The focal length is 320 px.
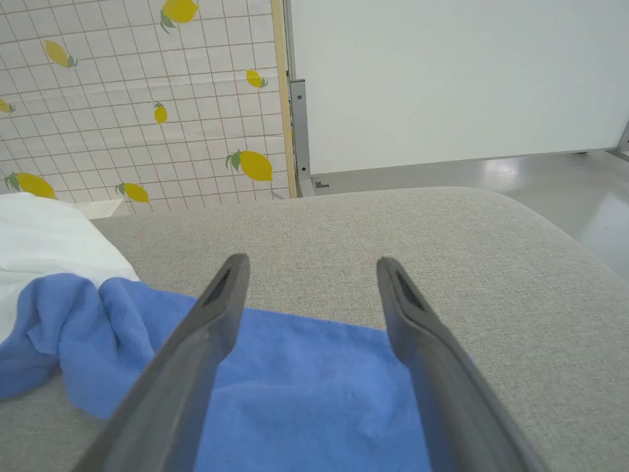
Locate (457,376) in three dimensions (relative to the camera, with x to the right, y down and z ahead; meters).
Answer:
(0.029, 0.029, 0.067)

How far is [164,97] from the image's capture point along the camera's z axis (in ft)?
2.326

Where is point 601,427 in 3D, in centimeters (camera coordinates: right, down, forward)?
(16.1, 10.7, 17.7)

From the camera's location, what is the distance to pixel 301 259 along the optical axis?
288 mm

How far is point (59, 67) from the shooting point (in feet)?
2.122

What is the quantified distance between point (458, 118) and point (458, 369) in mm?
1087

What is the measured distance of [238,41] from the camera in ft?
2.175

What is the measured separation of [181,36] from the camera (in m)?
0.645

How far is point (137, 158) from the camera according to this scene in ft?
2.570

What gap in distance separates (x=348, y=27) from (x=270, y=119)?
32.8 cm

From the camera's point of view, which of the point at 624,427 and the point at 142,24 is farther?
the point at 142,24

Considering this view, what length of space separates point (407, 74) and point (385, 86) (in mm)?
68

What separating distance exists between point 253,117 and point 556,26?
0.873 meters

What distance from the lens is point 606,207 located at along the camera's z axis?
952mm

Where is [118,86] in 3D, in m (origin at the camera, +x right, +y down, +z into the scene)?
(-0.436, -0.335, 0.684)

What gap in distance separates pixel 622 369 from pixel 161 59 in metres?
0.841

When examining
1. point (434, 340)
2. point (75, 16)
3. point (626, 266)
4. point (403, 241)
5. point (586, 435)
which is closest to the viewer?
point (434, 340)

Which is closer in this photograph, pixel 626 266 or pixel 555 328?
pixel 555 328

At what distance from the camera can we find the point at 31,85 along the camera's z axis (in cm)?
65.8

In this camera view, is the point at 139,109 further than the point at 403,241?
Yes

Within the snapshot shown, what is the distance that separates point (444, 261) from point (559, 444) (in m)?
0.149

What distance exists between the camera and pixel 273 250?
29.8 centimetres

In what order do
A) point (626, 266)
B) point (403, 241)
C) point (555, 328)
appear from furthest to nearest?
1. point (626, 266)
2. point (403, 241)
3. point (555, 328)
